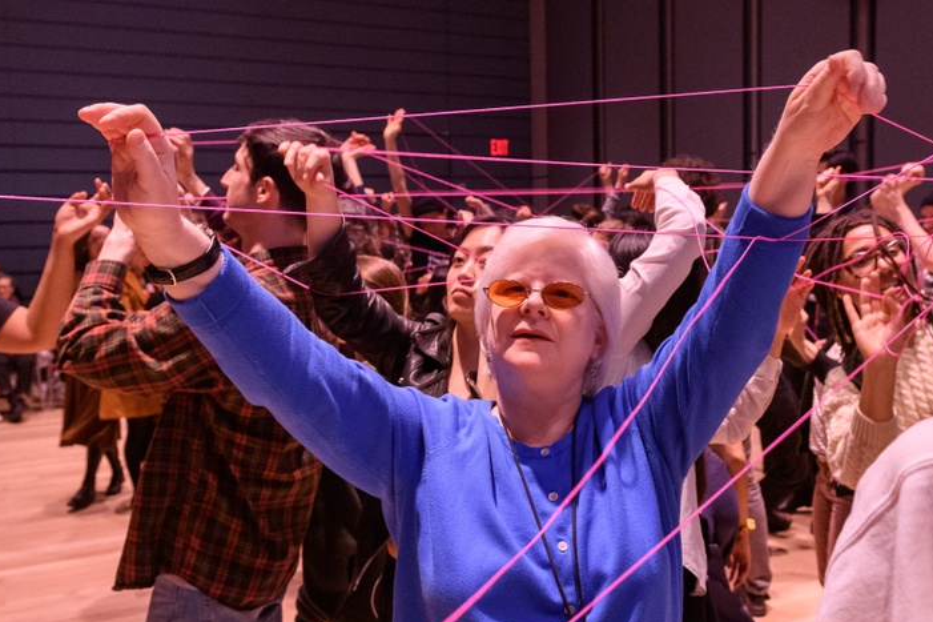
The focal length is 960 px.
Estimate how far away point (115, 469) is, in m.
5.449
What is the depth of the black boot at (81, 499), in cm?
524.6
